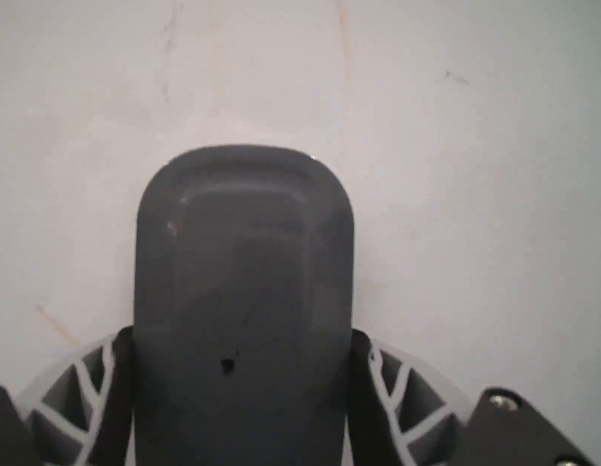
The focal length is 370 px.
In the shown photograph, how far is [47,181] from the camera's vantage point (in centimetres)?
10.9

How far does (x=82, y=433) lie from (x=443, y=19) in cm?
15.7

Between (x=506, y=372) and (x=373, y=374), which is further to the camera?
(x=506, y=372)

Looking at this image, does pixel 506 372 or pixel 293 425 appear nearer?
pixel 293 425

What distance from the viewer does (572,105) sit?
13.0 cm

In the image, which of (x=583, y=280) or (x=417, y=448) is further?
(x=583, y=280)

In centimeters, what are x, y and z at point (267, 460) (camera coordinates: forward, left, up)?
(9.2, 0.8, -6.1)

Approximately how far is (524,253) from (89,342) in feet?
0.513

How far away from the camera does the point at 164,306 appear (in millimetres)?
90

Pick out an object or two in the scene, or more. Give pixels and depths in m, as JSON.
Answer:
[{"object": "whiteboard", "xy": [495, 180], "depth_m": 0.128}, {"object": "dark grey eraser", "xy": [240, 335], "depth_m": 0.091}]

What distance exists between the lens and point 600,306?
13.7 centimetres

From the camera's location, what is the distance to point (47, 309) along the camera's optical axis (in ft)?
0.364

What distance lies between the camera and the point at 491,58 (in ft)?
0.411

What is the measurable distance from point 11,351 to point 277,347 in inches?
3.94

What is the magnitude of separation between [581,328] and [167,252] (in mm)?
155

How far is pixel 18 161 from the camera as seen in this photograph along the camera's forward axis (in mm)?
107

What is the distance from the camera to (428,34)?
0.400 ft

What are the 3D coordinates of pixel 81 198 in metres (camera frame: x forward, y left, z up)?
(0.111, 0.072, 0.012)
